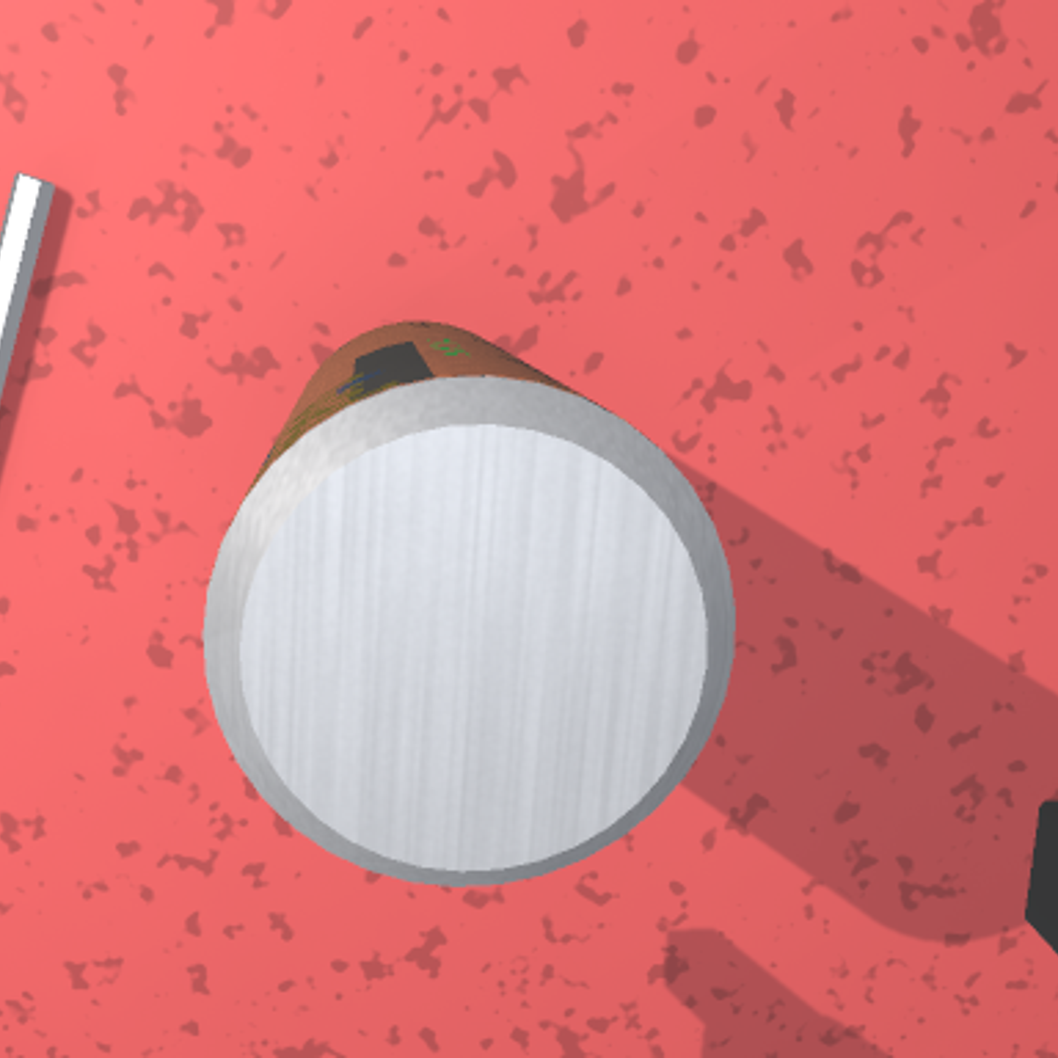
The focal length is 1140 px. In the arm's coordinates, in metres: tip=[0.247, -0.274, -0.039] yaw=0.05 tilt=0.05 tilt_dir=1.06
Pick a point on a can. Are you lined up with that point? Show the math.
Can: pixel (464, 615)
Spot straight below the gripper: (405, 802)
Offset right in the image ≈ 0.006 m
Offset up in the image ≈ 0.019 m
Image right, in the arm's axes = (cos(yaw), sin(yaw)) = (cos(0.05), sin(0.05)) = (0.999, 0.050)
Image up, in the arm's axes = (-sin(yaw), cos(yaw)) = (-0.050, 0.999)
Move = offset right × image right + offset up × image up = 0.006 × (0.999, 0.050) + 0.019 × (-0.050, 0.999) = (0.005, 0.019) m
Goal = tip + move = (0.247, -0.274) + (0.005, 0.019) = (0.252, -0.255) m
Length of the move = √(0.005² + 0.019²) = 0.01965 m
Lined up (within 0.02 m)? 0.01965 < 0.02, so yes
